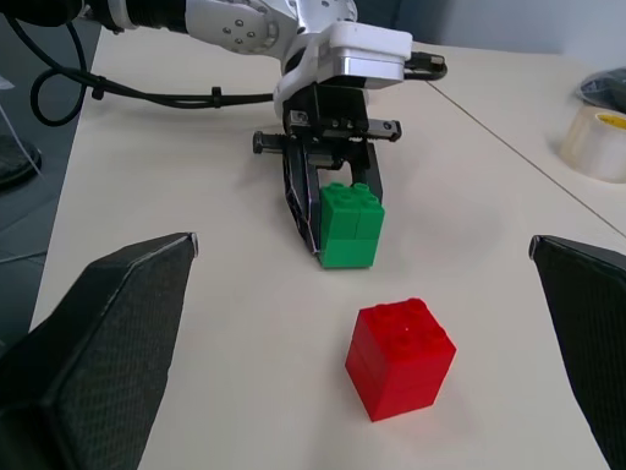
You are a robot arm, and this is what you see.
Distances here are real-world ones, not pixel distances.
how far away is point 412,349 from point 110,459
13.9 centimeters
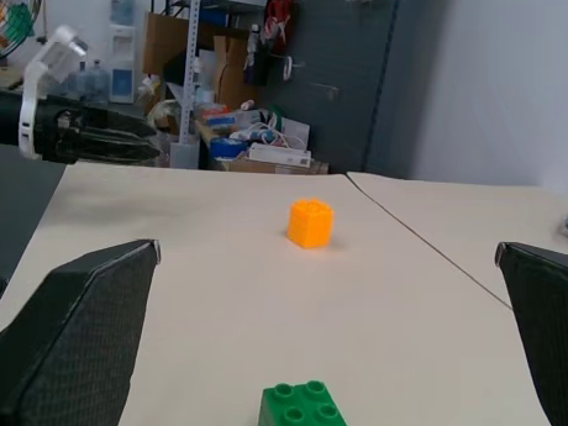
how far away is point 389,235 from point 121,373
49.0 centimeters
